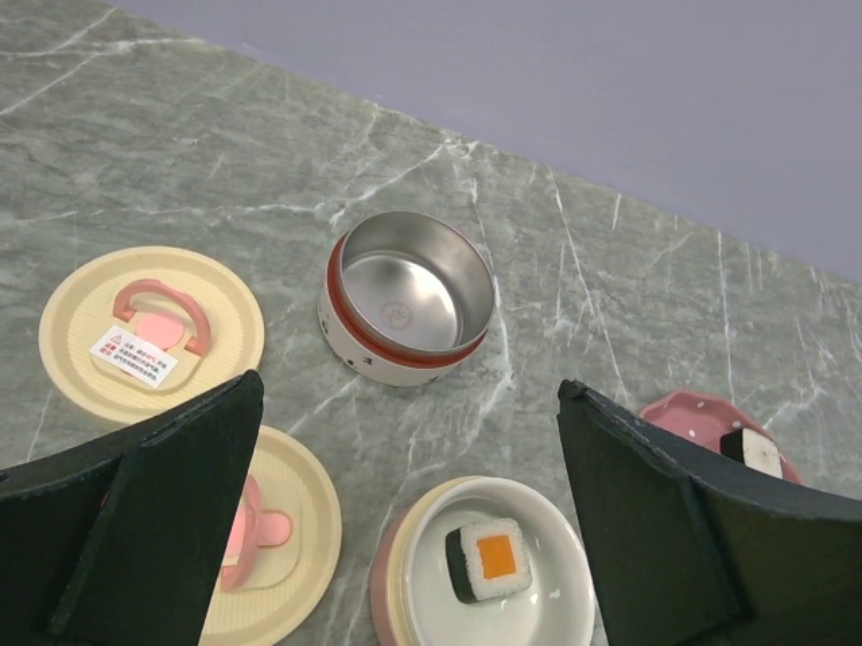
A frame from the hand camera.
- Tell the distance of the fingers tips to the pink-and-white lunch box tier located at column 552, row 613.
(A) 226 mm
(B) 145 mm
- (A)
- Depth of the steel-lined tier located at column 411, row 290 from the viewer?
(A) 1774 mm
(B) 838 mm
(C) 187 mm
(D) 395 mm
- (D)
